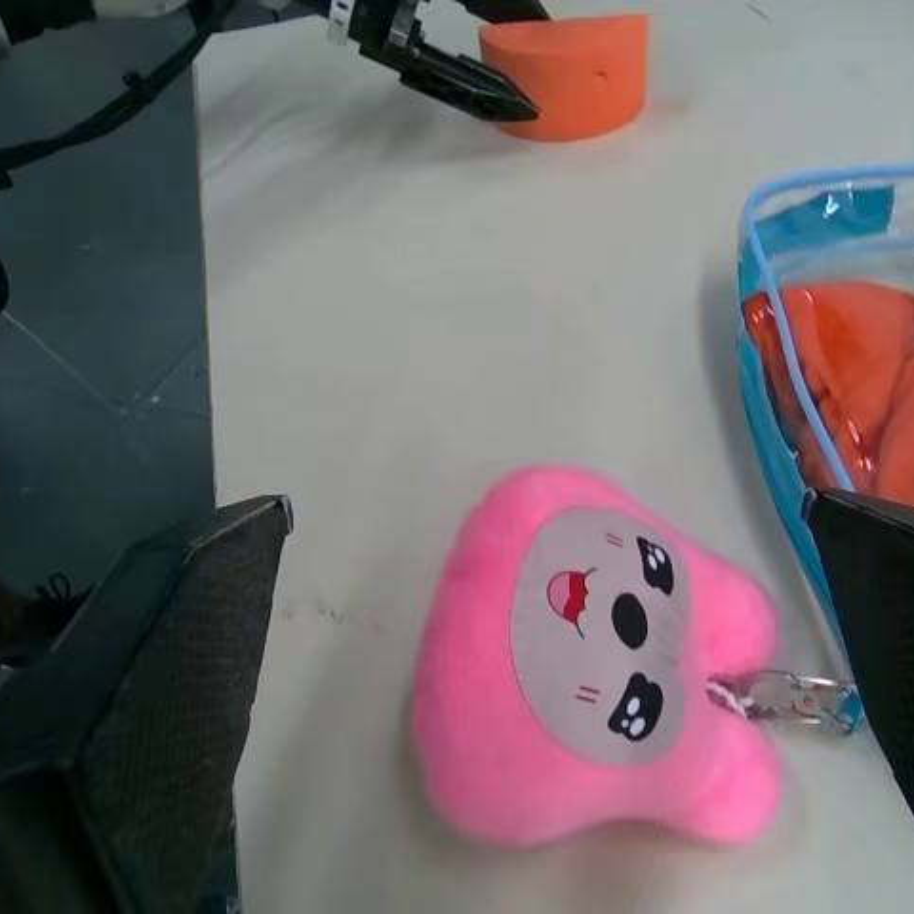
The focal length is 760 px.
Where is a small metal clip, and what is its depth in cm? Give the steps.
Position in the image: (770, 695)
Opposite edges: (780, 721), (788, 674)
Span in the image = √((788 − 780)² + (721 − 674)²) = 48 px
Actual span ≈ 1.3 cm
Depth = focal length × actual span ÷ span in the image = 760 × 1.3 ÷ 48 = 20.6 cm
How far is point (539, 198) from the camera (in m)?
0.394
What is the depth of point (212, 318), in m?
0.349
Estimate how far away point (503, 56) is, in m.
0.392
